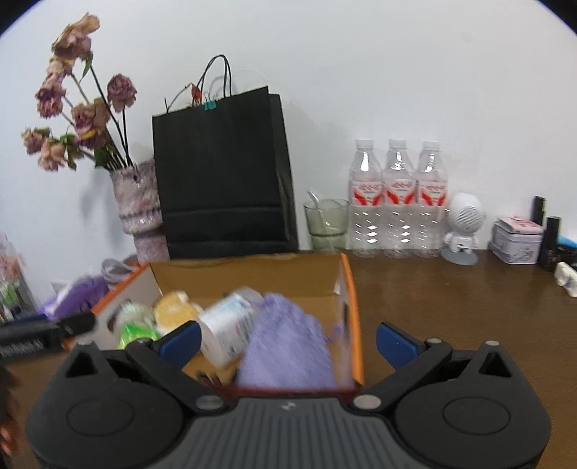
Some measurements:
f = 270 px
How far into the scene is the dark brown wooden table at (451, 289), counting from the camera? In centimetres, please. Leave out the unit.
37.6
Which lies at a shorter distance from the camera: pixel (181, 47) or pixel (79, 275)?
pixel (181, 47)
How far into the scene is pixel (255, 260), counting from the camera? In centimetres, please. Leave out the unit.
38.6
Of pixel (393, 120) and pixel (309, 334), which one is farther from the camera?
pixel (393, 120)
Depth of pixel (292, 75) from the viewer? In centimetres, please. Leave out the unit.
42.5
